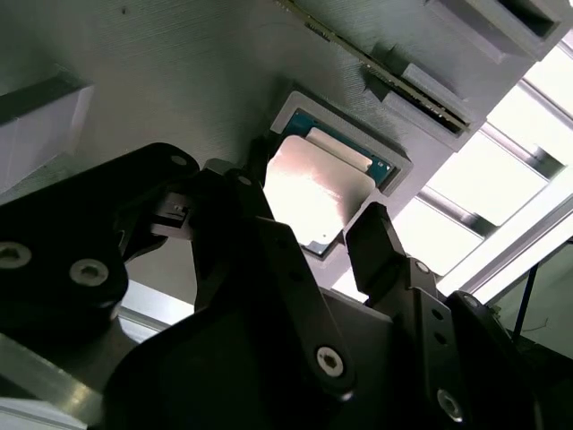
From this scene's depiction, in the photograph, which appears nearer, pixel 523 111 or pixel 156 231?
pixel 156 231

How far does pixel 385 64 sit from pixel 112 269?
117 millimetres

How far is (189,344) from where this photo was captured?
63 mm

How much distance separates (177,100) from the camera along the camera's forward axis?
0.460 feet

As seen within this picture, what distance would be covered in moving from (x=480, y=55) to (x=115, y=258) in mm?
139

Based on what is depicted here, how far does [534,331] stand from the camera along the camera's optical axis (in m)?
1.229

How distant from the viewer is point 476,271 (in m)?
0.196

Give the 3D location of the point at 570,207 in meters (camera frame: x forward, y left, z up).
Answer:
(0.173, -0.141, 0.003)

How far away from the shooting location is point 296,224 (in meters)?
0.154

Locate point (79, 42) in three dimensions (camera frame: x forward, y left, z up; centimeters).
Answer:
(13.0, 7.6, 6.3)

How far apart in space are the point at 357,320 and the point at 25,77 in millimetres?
152

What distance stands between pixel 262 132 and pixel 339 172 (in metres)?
0.036

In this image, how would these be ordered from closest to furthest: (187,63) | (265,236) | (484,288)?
(265,236)
(187,63)
(484,288)

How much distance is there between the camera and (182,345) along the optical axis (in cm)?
6.2

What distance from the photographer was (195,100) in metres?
0.140

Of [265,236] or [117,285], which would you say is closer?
[117,285]

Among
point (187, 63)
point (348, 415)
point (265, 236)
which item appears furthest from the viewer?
point (187, 63)

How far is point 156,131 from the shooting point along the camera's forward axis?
0.483ft

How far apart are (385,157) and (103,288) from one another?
113 millimetres

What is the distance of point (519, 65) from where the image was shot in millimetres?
132

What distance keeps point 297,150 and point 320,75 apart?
30 mm

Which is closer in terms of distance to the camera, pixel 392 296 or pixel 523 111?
pixel 392 296

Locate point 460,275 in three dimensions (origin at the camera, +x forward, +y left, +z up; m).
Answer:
(0.197, -0.098, -0.035)
